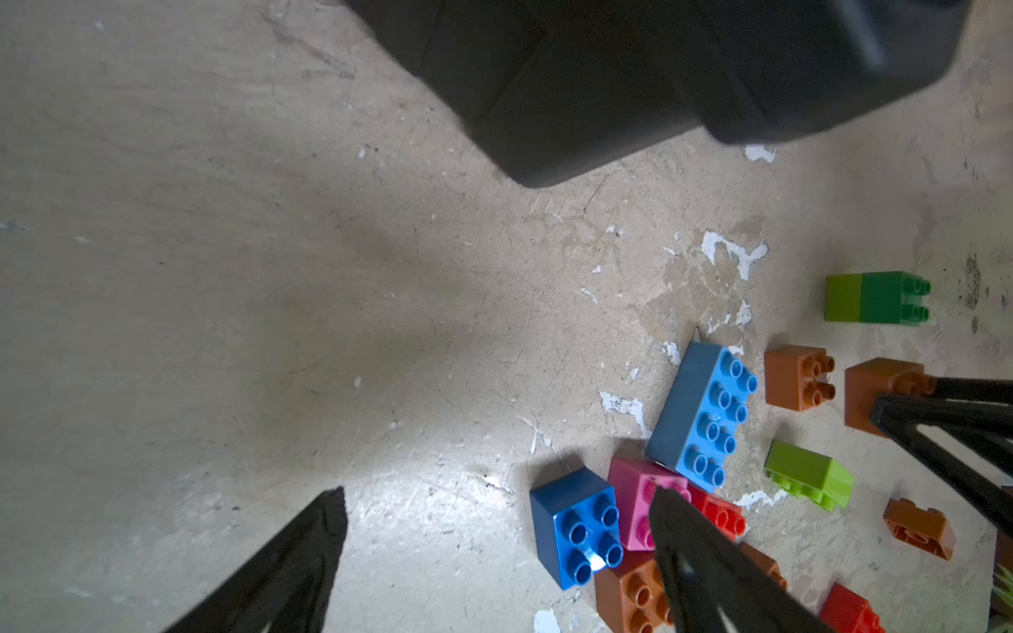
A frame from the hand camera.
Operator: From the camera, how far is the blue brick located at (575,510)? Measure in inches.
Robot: I'd estimate 5.7 in.
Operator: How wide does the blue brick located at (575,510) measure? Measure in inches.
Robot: About 1.4 in across.
